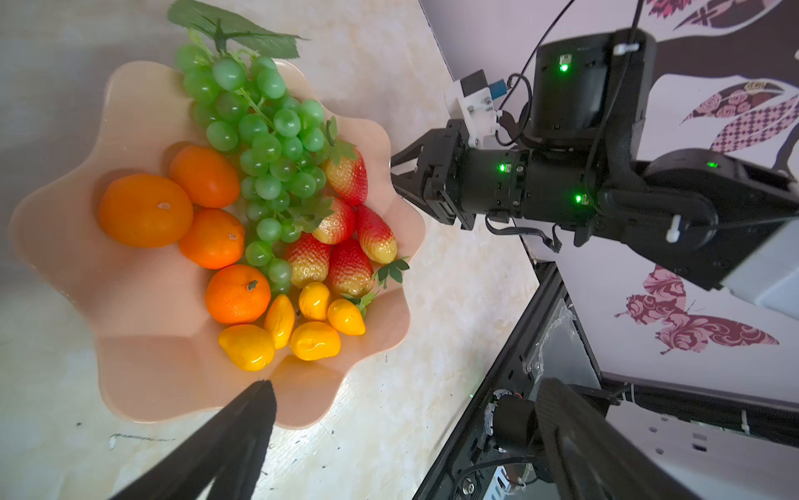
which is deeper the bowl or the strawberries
The strawberries.
